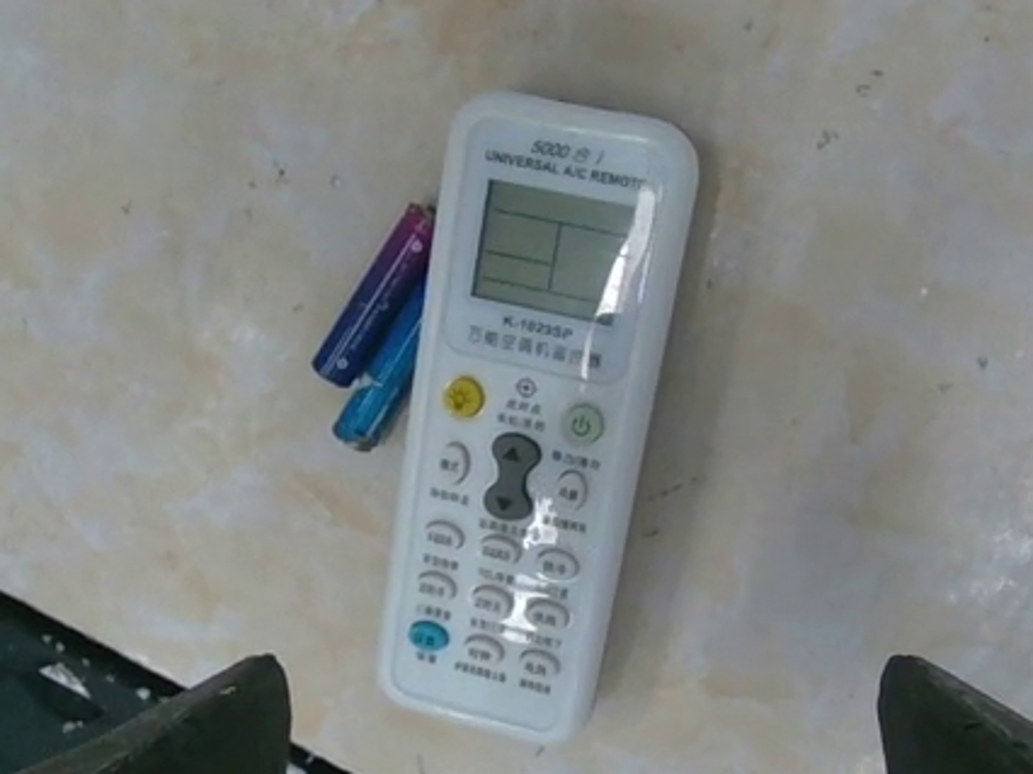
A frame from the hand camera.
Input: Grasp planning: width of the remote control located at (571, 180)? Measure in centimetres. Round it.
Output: 5 centimetres
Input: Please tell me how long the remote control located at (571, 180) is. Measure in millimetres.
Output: 128 millimetres
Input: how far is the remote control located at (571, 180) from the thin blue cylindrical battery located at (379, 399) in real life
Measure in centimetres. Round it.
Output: 7 centimetres
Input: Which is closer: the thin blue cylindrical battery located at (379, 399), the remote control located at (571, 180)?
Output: the remote control
